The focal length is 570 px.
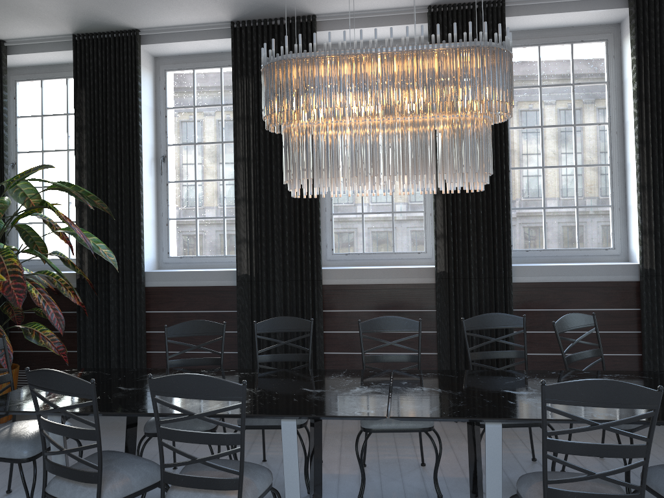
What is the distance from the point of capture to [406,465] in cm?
368

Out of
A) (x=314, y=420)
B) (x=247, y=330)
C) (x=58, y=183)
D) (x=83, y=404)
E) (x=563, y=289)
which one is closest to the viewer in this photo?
(x=83, y=404)

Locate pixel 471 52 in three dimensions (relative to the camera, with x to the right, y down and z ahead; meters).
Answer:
(0.64, -0.80, 2.65)

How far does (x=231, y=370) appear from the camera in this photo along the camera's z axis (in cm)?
340

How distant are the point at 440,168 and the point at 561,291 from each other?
2.32 meters

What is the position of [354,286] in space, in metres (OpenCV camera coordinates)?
(0.18, 0.50, 4.72)

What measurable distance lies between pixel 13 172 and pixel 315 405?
14.4 feet

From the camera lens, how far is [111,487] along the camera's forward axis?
8.00 feet

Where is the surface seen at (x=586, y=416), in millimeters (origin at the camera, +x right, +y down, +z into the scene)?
(1062, 796, 2397)

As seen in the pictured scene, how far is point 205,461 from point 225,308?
265 cm

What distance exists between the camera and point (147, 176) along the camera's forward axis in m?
5.18

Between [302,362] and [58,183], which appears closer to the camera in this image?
[58,183]

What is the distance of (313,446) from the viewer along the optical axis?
322cm

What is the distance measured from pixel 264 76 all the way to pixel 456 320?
2595 millimetres

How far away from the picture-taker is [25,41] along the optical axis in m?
5.12

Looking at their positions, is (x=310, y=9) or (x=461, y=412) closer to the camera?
(x=461, y=412)

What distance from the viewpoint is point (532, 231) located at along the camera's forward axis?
488 centimetres

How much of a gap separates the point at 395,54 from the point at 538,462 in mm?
2718

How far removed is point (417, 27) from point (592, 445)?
367 cm

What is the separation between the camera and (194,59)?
533 cm

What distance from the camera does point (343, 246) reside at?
5.11m

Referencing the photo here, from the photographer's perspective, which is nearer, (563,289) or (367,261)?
(563,289)

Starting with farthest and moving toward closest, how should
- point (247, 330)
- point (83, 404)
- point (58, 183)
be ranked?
point (247, 330)
point (58, 183)
point (83, 404)
